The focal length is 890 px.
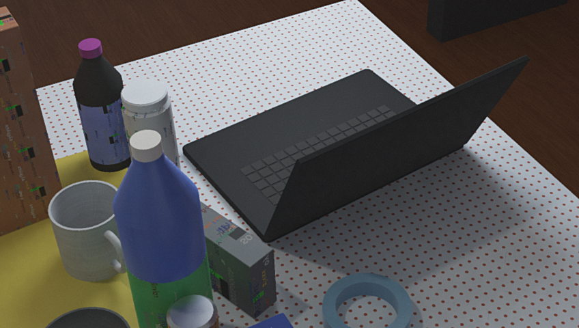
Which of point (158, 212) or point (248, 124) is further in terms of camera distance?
point (248, 124)

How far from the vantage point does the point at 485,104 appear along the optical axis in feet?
3.88

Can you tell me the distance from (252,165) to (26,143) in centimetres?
31.9

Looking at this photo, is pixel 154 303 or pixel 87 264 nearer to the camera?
pixel 154 303

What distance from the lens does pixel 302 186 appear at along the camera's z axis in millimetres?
1049

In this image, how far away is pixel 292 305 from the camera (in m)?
1.09

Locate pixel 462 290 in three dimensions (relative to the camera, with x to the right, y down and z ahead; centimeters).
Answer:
(21.6, 15.7, 110.3)

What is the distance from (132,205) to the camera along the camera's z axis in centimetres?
86.6

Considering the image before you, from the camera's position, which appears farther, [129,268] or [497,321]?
[497,321]

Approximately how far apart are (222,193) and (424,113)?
1.057ft

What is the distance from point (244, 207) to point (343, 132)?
213 mm

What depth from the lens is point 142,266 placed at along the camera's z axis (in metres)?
0.91

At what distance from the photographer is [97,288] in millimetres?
1122

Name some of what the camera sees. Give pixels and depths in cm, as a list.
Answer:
- laptop [347, 164]: 107.4 cm
- mug [91, 244]: 108.8 cm
- bottle [101, 108]: 121.8 cm

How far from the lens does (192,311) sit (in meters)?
0.91

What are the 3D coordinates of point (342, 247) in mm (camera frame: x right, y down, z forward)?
(70, 109, 1166)

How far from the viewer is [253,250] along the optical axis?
3.397 feet

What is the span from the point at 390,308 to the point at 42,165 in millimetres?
489
